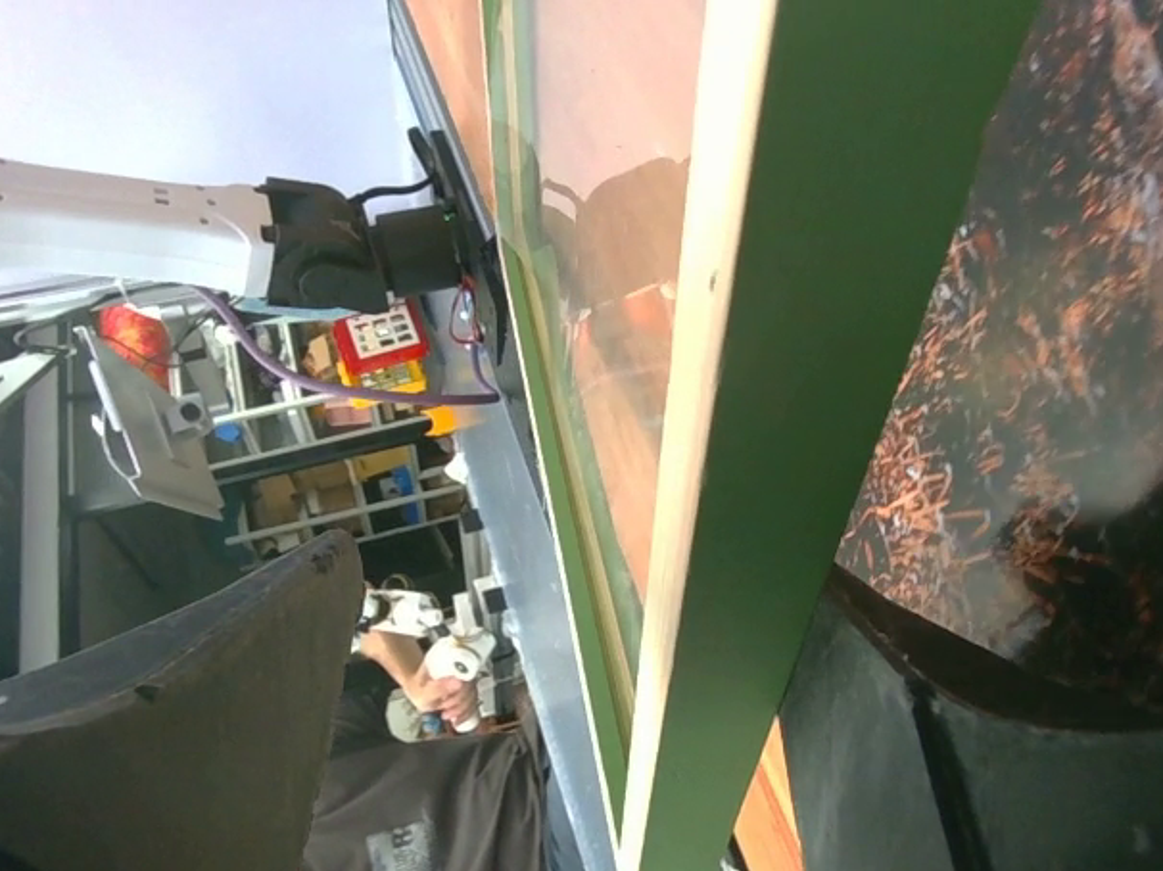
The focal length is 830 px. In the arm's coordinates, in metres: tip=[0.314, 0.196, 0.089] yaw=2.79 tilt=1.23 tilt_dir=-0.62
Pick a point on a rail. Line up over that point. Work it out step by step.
Rail: at (816, 288)
Where the gripper would land: (863, 474)
Gap right in the picture ≈ 0.050 m (measured parallel to the ground, though from here the point appears left of the landing spot)
Gap up in the picture ≈ 0.070 m
Picture right, in the arm's axes = (cos(yaw), sin(yaw)) = (cos(2.79), sin(2.79)) = (-0.939, 0.344)
Picture up, in the arm's axes = (-sin(yaw), cos(yaw)) = (-0.344, -0.939)
Move = gap right × picture right + gap up × picture up = 0.050 × (-0.939, 0.344) + 0.070 × (-0.344, -0.939) = (-0.071, -0.049) m
Goal = tip + move = (0.314, 0.196) + (-0.071, -0.049) = (0.243, 0.147) m
Length of the move = √((-0.071)² + (-0.049)²) = 0.086 m
Already lined up (within 0.02 m)? 0.086 ≥ 0.02, so no
